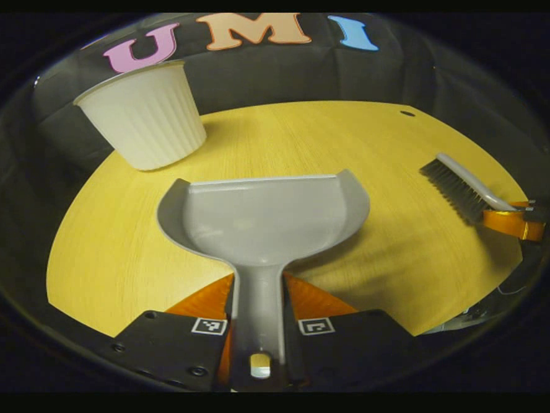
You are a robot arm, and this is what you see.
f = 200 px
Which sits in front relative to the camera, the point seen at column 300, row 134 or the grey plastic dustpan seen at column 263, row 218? The grey plastic dustpan.
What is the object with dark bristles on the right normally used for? It is normally used for sweeping up dust and crumbs.
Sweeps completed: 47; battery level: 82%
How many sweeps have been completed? 47 sweeps
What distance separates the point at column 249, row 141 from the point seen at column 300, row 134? Roughly 8.9 cm.
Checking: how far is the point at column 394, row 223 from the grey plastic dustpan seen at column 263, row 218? Roughly 13.4 cm.
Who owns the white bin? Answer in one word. Unknown
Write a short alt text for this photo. A gripper holds a grey dustpan over a light wooden tabletop, with a white bin on the left and a brush on the right.
